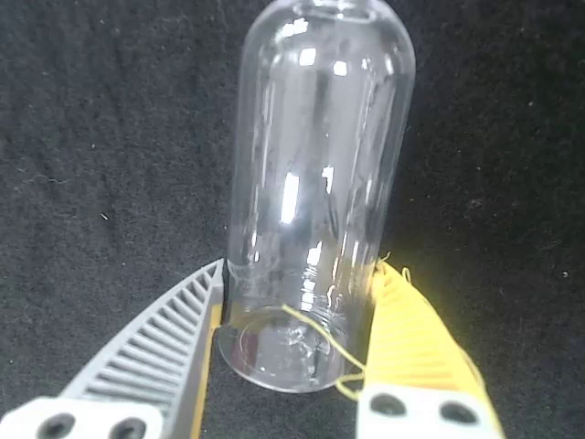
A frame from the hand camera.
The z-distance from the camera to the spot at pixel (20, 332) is 17.5 cm.
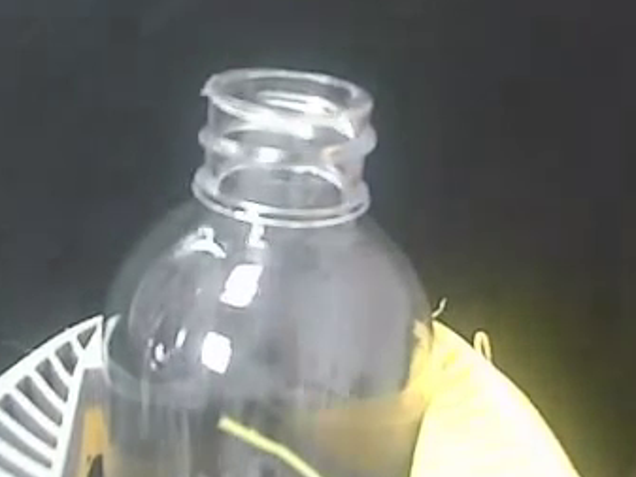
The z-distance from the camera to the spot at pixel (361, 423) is 10.8 cm.
